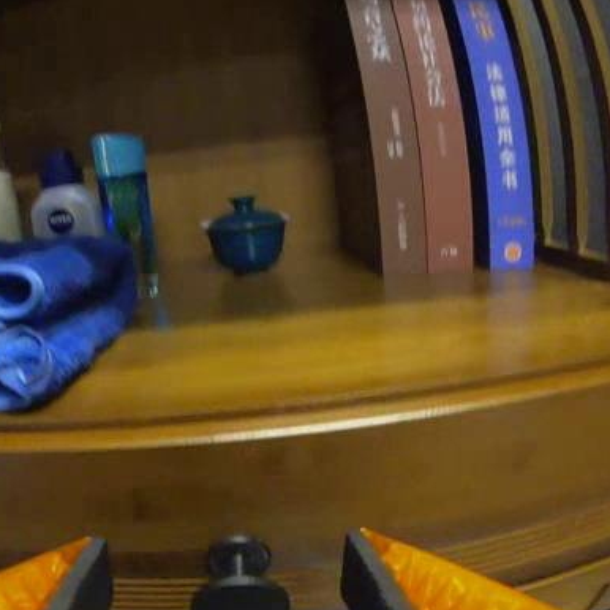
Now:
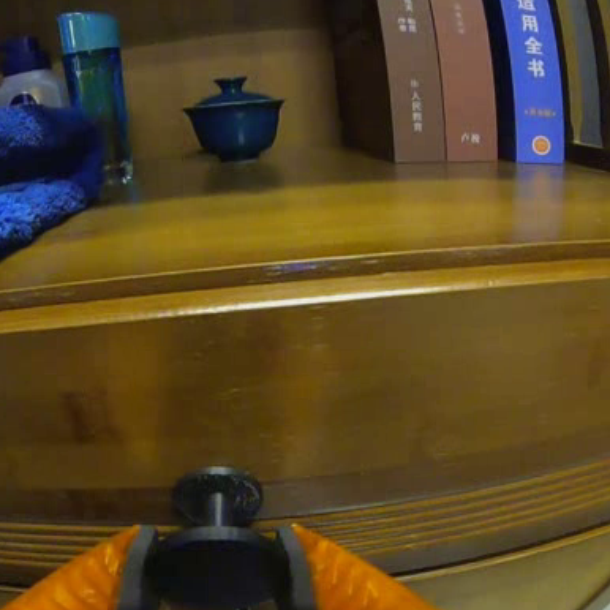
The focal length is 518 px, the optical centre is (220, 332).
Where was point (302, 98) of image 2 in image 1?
[304, 206]
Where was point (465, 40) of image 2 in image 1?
[446, 160]
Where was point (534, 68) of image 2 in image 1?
[508, 180]
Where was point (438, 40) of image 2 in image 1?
[422, 161]
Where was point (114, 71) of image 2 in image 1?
[141, 193]
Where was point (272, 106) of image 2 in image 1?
[278, 226]
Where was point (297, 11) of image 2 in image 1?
[301, 120]
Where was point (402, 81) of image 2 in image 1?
[390, 203]
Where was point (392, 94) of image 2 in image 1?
[381, 215]
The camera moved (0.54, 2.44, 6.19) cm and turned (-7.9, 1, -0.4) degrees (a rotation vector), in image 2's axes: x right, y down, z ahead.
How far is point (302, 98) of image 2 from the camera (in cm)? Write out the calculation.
In image 1: (304, 206)
Lens distortion: too large to triangulate
Depth ≈ 42.2 cm
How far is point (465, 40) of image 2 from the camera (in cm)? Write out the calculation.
In image 1: (446, 160)
Lens distortion: too large to triangulate
Depth ≈ 24.5 cm
